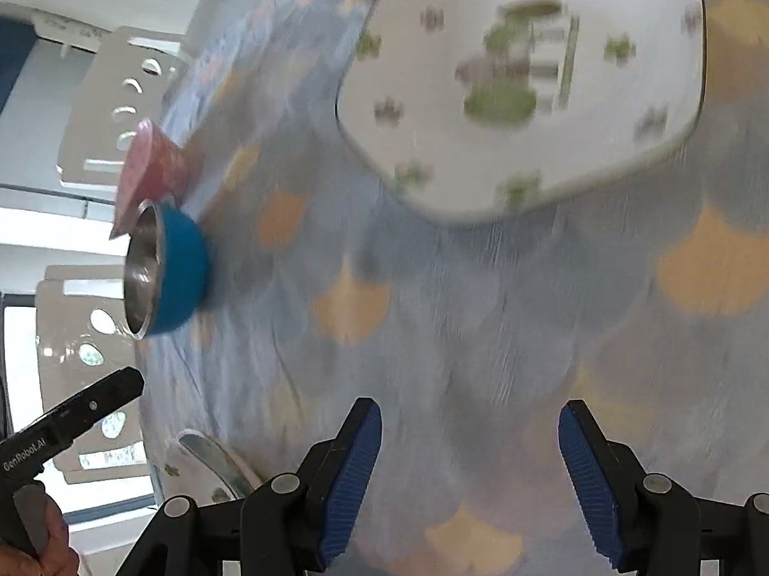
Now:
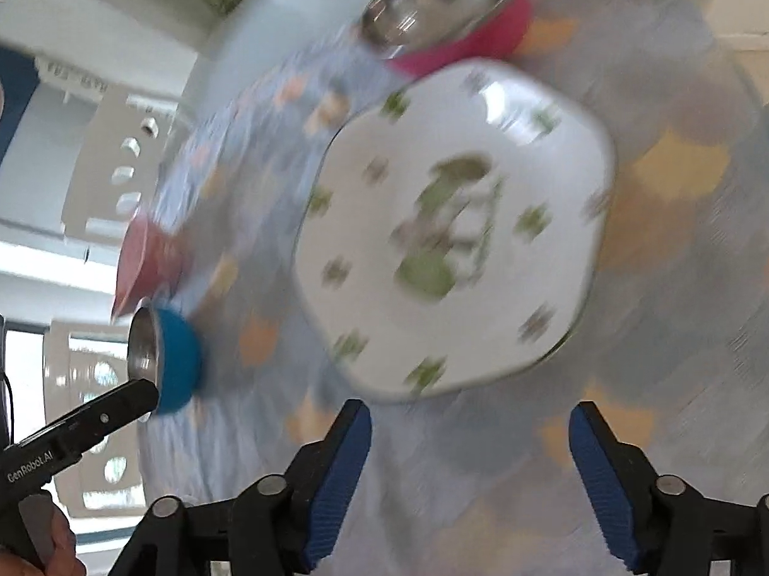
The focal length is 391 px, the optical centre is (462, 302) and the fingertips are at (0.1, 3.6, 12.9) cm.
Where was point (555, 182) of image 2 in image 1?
[643, 9]
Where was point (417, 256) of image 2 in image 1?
[488, 88]
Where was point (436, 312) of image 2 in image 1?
[518, 134]
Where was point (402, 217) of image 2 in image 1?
[467, 56]
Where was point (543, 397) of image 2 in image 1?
[655, 224]
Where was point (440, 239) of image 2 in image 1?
[515, 71]
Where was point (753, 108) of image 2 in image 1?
out of view
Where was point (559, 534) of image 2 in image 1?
[687, 403]
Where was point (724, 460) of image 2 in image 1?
out of view
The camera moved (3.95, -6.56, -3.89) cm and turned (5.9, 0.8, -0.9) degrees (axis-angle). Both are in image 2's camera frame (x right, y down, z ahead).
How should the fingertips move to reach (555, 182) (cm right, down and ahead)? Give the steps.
In image 1: (643, 9)
Lens distortion: too large to triangulate
Depth ≈ 19.4 cm
Right of the camera ≈ 4.9 cm
Down from the camera ≈ -6.3 cm
Offset = (right, down, depth) − fingertips = (4.9, -6.3, 19.4) − (0.1, 3.6, 12.9) = (4.8, -9.9, 6.5) cm
Would closing now pinch that exact spot? no
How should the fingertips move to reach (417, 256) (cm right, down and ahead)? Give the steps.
In image 1: (488, 88)
Lens distortion: too large to triangulate
Depth ≈ 23.1 cm
Right of the camera = (x − centre x) × depth / focal length = (417 − 462) × 23.1 / 391 = -2.7 cm
Down from the camera = (y − centre y) × depth / focal length = (256 − 302) × 23.1 / 391 = -2.7 cm
Offset = (right, down, depth) − fingertips = (-2.7, -2.7, 23.1) − (0.1, 3.6, 12.9) = (-2.8, -6.3, 10.2) cm
Would closing now pinch that exact spot? no
